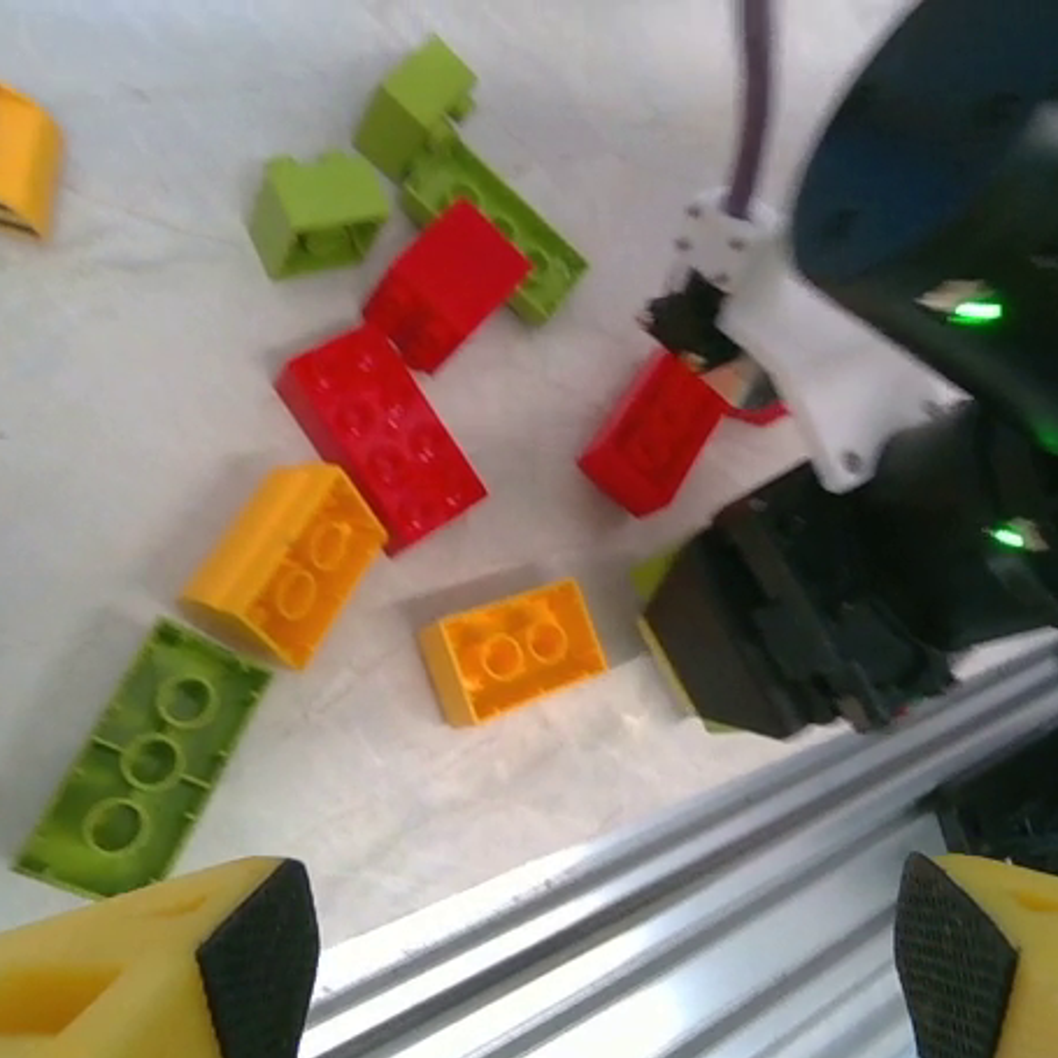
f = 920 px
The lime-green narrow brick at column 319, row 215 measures 42 mm across.
